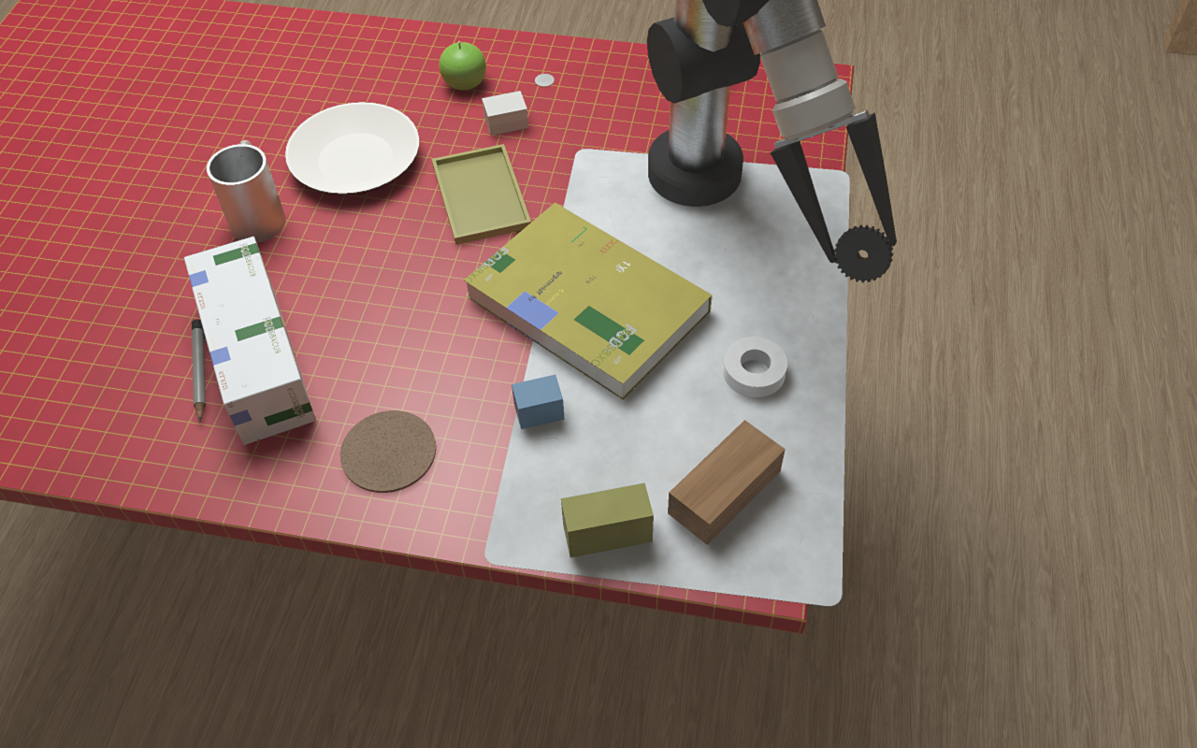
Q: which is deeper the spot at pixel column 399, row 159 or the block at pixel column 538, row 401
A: That's the spot at pixel column 399, row 159.
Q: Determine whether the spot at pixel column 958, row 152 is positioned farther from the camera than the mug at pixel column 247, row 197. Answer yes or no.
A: Yes.
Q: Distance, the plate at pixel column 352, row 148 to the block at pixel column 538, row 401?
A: About 1.6 ft.
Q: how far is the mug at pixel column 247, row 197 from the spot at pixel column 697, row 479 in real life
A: Somewhere around 2.0 ft.
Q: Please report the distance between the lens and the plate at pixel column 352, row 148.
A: I'd estimate 4.6 ft.
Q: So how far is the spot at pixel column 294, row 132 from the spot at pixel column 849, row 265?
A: Somewhere around 2.4 ft.
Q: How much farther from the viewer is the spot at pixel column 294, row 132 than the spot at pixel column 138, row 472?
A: 0.9 ft.
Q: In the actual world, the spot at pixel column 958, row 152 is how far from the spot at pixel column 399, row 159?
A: Approximately 5.0 ft.
